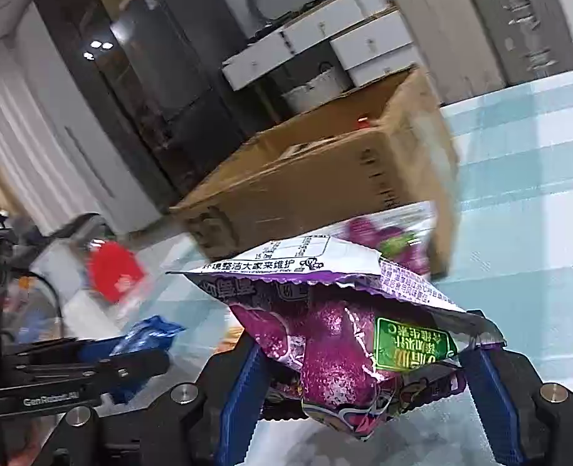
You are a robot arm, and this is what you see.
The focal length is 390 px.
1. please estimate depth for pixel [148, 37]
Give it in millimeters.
Approximately 1975mm.
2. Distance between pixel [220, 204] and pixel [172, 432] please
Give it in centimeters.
21.9cm or so.
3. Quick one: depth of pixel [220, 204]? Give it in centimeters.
27.8cm from the camera.
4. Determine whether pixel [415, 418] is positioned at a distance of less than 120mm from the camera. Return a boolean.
false
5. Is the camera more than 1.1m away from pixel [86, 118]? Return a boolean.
true
